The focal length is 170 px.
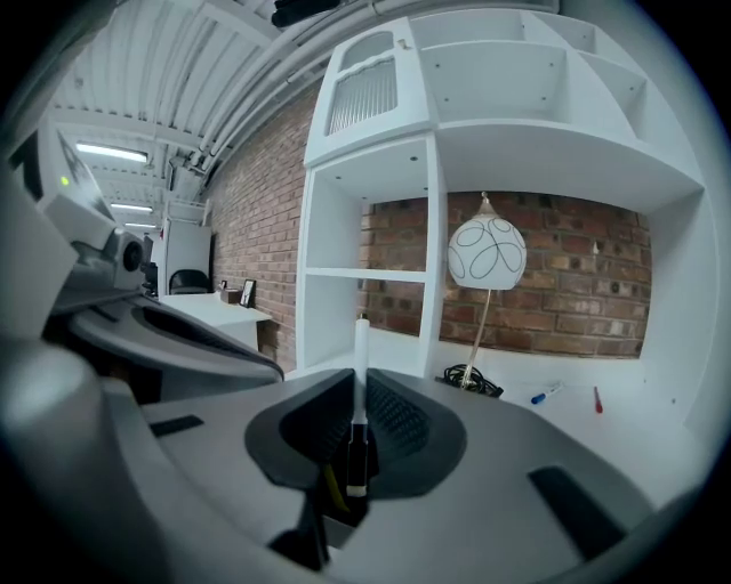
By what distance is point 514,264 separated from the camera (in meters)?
0.200

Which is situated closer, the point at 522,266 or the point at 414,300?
the point at 522,266

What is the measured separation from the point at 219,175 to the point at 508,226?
10.862ft

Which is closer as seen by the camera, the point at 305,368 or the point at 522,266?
the point at 522,266

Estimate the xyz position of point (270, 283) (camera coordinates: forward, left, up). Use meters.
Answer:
(0.998, 0.581, 0.014)

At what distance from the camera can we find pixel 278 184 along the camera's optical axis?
967 mm

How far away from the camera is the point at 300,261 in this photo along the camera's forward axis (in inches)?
14.83

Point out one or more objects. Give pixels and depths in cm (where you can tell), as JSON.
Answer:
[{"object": "red pen", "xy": [597, 398]}, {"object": "white globe lamp", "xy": [488, 252], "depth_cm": 20.9}, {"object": "white marker", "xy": [360, 363], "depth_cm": 10.9}, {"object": "blue pen", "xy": [545, 394]}]

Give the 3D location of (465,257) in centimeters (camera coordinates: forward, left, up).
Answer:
(23.6, -15.3, 4.3)

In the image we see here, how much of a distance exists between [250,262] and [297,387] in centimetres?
136.2

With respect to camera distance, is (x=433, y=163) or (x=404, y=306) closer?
(x=433, y=163)

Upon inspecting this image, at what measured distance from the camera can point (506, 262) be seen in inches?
7.90

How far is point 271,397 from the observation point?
6.2 cm

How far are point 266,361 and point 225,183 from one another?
2651 mm

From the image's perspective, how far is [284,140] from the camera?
962mm

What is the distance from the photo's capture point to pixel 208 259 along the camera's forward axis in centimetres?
163.4

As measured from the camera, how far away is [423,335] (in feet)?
0.807

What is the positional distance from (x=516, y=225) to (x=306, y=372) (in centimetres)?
69.7
